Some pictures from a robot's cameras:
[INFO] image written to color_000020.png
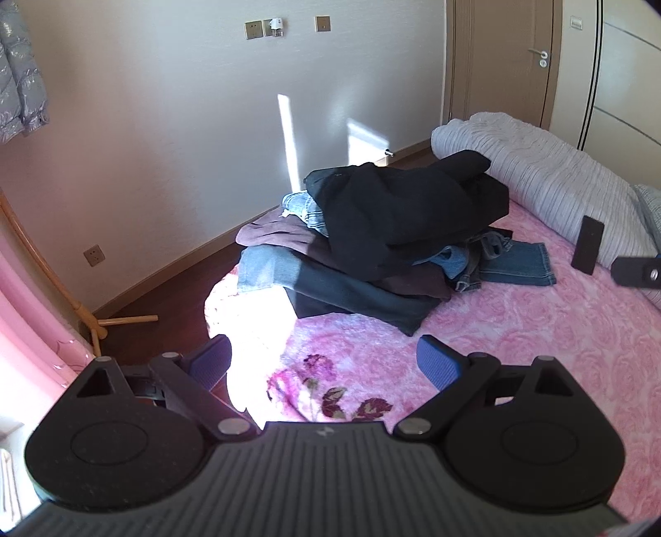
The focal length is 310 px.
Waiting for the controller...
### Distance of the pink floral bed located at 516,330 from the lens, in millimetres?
465

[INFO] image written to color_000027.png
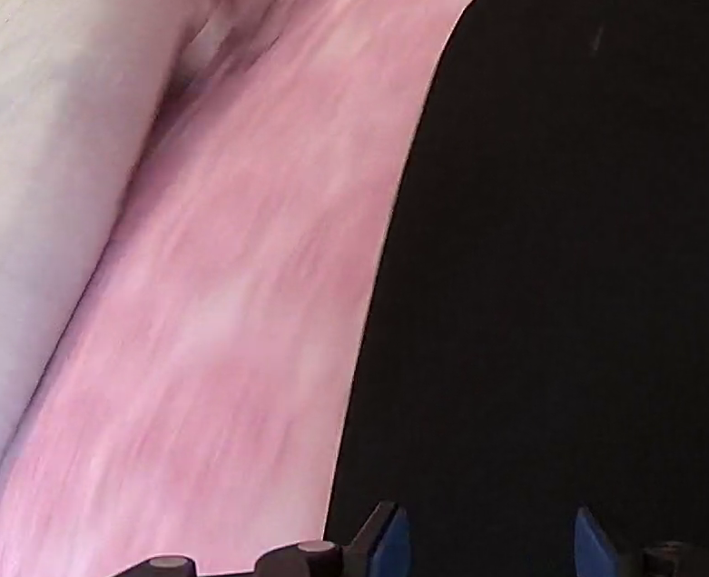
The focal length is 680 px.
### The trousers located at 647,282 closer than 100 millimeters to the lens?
no

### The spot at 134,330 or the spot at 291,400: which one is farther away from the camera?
spot at 134,330

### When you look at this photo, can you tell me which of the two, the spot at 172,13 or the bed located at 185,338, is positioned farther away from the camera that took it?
spot at 172,13

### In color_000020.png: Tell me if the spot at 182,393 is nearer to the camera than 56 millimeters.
no

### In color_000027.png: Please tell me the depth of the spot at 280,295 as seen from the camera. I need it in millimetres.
385

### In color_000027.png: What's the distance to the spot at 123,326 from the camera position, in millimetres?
460

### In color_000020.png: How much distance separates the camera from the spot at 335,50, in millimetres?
1268

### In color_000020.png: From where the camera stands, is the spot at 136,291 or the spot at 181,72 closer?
spot at 181,72

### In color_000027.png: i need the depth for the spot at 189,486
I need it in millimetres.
336

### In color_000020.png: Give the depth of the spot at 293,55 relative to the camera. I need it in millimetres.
1163

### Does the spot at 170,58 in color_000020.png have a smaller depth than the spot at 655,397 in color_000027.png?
no

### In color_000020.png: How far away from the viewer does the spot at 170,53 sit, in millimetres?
841

